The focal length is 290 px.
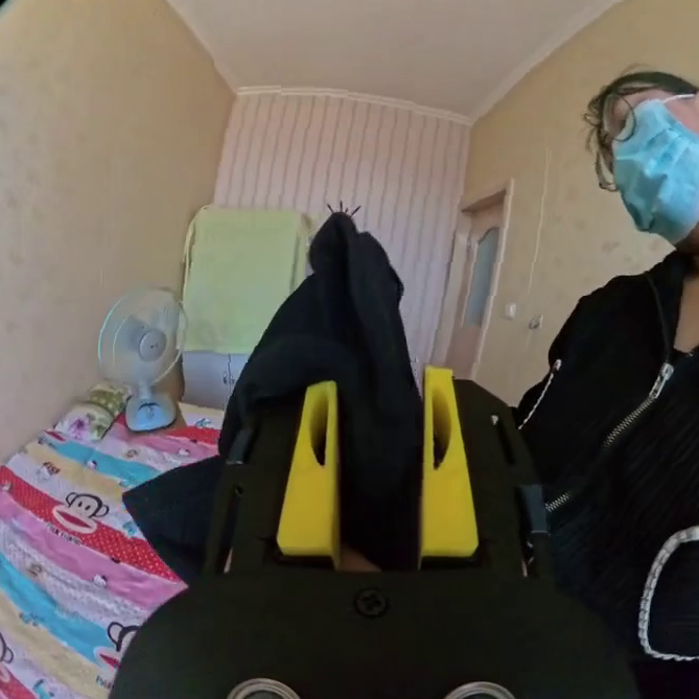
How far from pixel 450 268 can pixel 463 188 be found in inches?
31.34

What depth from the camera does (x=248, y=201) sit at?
2.353m

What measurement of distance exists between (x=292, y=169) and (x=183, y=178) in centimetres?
94.4

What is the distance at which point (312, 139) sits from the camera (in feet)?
7.378

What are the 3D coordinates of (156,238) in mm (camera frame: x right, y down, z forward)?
(-1300, -748, 1681)

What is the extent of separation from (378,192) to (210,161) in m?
1.453

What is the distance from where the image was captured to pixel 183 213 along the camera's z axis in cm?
190.9

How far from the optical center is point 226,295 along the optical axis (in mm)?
2220

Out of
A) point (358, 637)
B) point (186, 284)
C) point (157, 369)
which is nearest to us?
point (358, 637)

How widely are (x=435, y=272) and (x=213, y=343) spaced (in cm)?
202.7

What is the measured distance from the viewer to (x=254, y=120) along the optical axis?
85.45 inches

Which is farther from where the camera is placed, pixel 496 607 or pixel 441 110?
pixel 441 110

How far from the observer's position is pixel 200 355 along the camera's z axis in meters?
2.254

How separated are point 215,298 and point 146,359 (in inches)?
42.44

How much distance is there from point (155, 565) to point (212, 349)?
1.805m

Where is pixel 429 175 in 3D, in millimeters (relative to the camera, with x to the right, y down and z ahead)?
(697, -1619, 2399)

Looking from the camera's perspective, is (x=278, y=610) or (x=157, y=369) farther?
(x=157, y=369)

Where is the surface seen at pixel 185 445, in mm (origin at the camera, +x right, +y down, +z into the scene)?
(-777, 430, 1226)

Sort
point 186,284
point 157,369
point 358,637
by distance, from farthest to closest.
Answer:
point 186,284 → point 157,369 → point 358,637

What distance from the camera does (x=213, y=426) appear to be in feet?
4.553

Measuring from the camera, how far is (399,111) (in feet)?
7.343

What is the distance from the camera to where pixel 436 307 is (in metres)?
2.703

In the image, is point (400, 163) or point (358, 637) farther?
point (400, 163)
